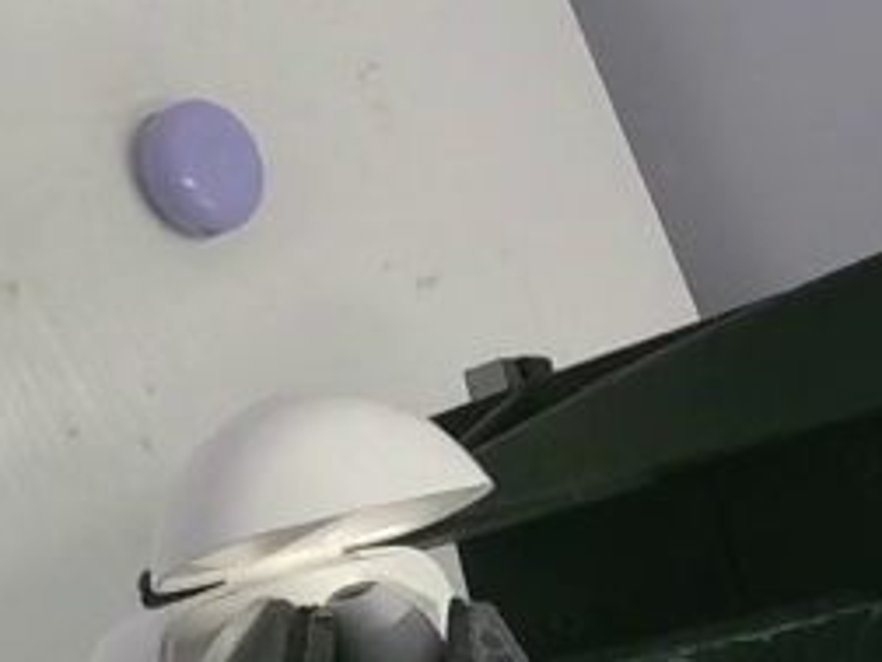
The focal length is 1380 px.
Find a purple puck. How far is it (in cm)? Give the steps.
Location: (197, 148)
Endpoints: (199, 103), (199, 236)
Size in pixels = 236 − 103 = 133 px
Real size ≈ 4.8 cm
Depth = focal length × real size ÷ size in pixels = 1380 × 4.8 ÷ 133 = 49.8 cm
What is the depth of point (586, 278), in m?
0.69
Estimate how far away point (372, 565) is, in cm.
16.0
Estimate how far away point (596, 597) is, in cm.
23.1
